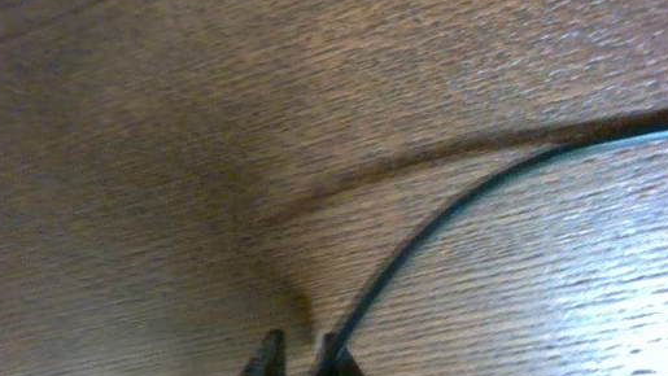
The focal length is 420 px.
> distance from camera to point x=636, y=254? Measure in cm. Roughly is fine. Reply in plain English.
Point x=636, y=254 lies at roughly 9 cm from the camera.
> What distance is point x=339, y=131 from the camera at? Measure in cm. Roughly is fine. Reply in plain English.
In this image, the depth of point x=339, y=131 is roughly 9 cm.
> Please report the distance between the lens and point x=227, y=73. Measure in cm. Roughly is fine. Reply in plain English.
The camera is separated from point x=227, y=73 by 10 cm.
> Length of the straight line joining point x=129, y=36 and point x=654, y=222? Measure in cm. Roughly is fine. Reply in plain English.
Between point x=129, y=36 and point x=654, y=222, the distance is 12 cm.
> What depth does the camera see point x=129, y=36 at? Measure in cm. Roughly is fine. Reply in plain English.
Measured from the camera, point x=129, y=36 is 10 cm away.
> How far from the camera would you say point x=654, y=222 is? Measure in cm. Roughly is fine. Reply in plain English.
Along the camera's viewing axis, point x=654, y=222 is 9 cm out.
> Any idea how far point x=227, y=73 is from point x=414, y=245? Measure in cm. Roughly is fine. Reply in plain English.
A string stretched from point x=227, y=73 to point x=414, y=245 would measure 6 cm.
